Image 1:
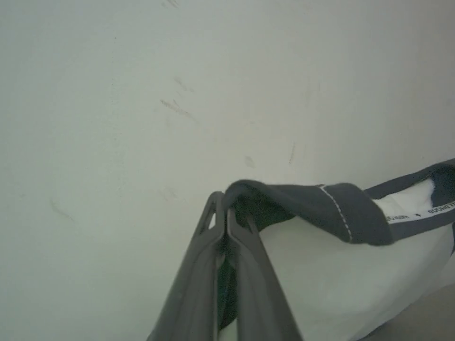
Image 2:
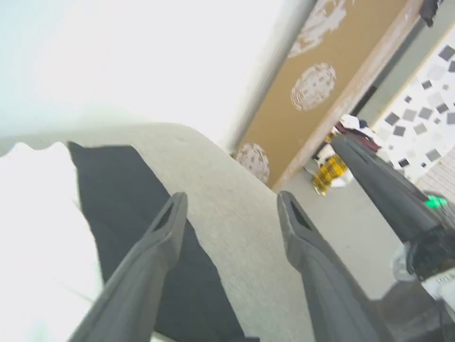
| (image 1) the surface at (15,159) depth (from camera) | 19.4 cm |
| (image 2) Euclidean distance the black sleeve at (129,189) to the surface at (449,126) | 162.6 cm |
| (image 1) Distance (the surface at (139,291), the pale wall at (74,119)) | 19.0 cm |
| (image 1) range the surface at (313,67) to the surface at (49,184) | 28.9 cm |
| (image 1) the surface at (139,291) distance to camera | 25.9 cm |
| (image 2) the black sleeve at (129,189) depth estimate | 31.3 cm |
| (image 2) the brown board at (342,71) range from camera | 68.6 cm |
